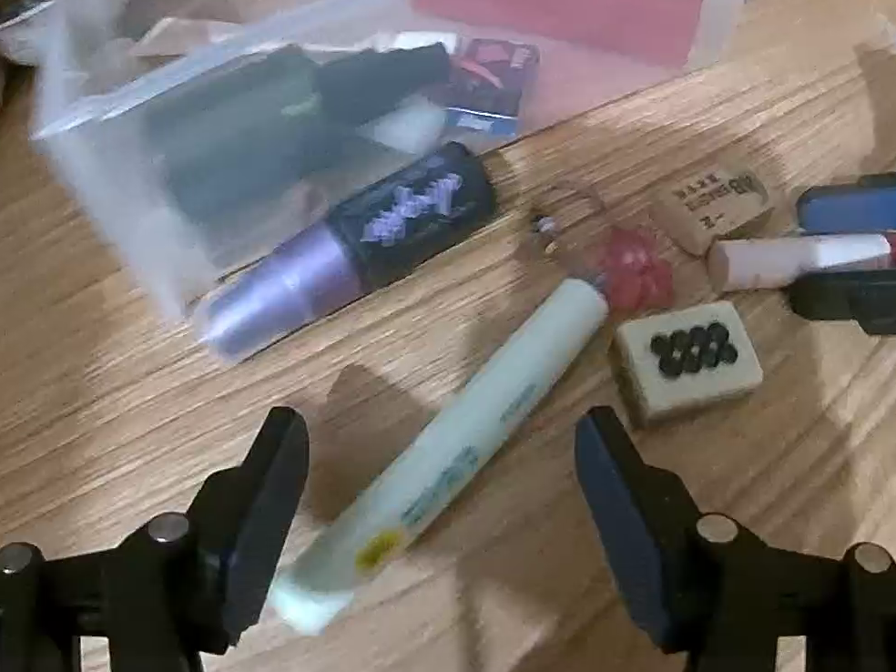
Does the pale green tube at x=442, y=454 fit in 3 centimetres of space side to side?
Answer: yes
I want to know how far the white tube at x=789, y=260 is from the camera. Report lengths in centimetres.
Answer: roughly 14.4 centimetres
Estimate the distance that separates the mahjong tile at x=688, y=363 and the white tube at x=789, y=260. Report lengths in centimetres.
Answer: roughly 5.4 centimetres
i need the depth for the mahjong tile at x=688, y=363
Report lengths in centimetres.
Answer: roughly 12.5 centimetres
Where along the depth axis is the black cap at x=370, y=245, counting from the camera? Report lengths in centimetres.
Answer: roughly 14.1 centimetres
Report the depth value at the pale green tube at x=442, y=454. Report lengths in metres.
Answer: roughly 0.117 metres
